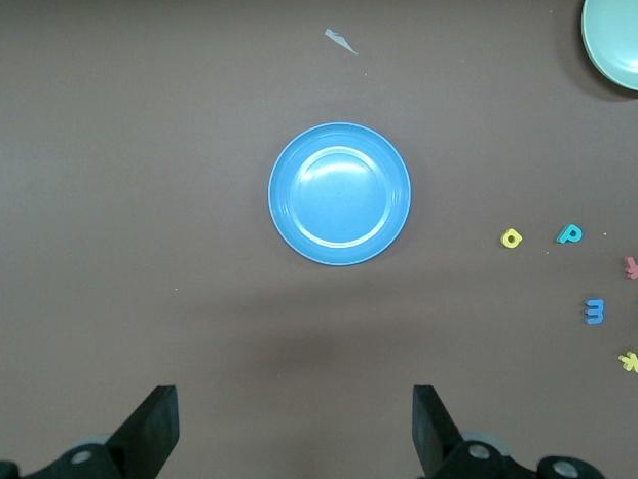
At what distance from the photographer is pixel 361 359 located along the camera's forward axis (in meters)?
0.600

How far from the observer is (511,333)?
595 mm

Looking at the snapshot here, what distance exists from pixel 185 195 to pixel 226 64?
0.194 metres

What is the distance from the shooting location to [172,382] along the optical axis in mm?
605

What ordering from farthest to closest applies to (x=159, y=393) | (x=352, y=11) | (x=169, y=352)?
(x=169, y=352) → (x=352, y=11) → (x=159, y=393)

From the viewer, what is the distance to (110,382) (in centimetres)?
60.6

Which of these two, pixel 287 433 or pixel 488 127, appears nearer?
pixel 488 127

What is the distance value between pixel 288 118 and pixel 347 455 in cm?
52.0

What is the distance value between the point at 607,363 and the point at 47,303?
33.65 inches

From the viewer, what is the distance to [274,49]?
0.556 meters

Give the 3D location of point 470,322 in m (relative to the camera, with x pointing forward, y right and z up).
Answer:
(0.593, 0.227, -0.124)

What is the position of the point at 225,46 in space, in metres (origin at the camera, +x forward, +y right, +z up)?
(0.556, -0.130, 0.269)

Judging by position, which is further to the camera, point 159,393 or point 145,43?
point 145,43

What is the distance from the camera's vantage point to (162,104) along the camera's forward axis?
564 mm

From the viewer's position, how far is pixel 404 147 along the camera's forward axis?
0.569 m

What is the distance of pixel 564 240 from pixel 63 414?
80.6 cm

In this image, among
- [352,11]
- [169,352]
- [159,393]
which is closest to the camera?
[159,393]

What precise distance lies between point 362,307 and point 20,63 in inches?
23.48

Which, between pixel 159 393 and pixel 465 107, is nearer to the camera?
pixel 159 393

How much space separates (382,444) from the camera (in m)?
0.613

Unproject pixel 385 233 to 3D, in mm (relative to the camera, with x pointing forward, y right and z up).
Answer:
(568, 95, 8)

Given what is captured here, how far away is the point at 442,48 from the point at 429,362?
455 mm

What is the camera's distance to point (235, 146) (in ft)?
1.870
